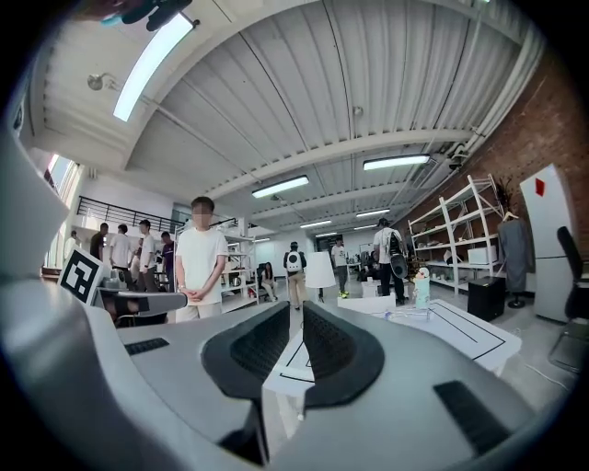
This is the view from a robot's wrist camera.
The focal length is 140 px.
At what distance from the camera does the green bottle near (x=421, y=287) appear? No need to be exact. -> Approximately 0.54 m.
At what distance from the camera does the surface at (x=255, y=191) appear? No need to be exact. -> Approximately 2.67 m.
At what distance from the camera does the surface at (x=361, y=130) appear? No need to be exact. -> Approximately 1.71 m.
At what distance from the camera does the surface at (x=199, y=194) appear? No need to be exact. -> Approximately 2.94 m.
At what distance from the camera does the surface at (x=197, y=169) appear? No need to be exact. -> Approximately 2.14 m.
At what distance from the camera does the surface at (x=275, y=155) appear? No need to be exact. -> Approximately 2.19 m.
